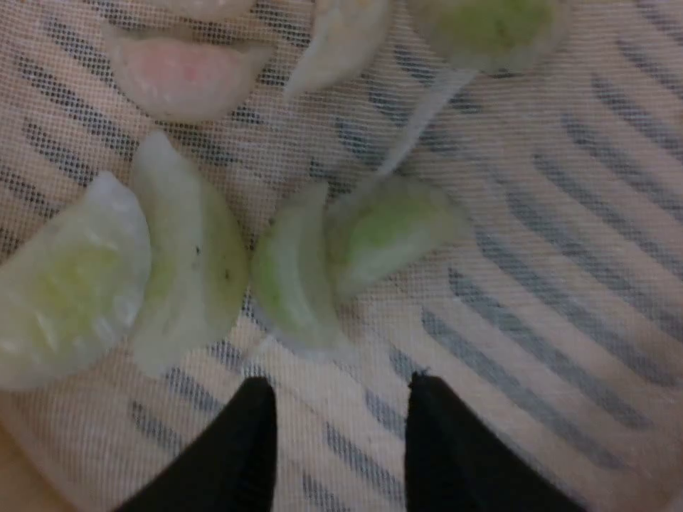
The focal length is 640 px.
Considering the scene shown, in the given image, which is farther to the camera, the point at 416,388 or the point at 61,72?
the point at 61,72

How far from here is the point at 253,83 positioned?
0.182 metres

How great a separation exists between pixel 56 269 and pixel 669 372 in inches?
6.45

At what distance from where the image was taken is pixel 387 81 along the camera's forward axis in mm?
187

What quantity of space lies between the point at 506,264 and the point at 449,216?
2.1 centimetres

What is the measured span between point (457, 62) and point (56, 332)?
0.423 ft

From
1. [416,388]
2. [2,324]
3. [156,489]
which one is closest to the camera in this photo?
[156,489]

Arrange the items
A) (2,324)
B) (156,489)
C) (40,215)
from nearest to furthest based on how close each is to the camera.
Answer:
(156,489)
(2,324)
(40,215)

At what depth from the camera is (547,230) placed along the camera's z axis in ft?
0.605

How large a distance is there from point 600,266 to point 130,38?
0.147m

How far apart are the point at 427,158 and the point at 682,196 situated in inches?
2.92

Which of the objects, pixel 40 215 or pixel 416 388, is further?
pixel 40 215

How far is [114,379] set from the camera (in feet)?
0.557

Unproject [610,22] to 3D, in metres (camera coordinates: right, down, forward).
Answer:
(0.077, -0.067, 0.188)

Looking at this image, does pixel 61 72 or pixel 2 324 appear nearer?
pixel 2 324

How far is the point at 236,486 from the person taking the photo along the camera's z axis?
7.8 cm

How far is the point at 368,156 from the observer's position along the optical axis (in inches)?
7.26

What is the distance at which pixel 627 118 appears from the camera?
0.614 feet

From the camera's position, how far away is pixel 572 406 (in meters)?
0.179

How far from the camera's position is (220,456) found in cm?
8.5

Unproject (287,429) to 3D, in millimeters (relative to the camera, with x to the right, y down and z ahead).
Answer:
(-15, 47, 175)

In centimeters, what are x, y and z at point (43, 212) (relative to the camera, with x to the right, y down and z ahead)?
(-7.8, -1.2, 16.9)
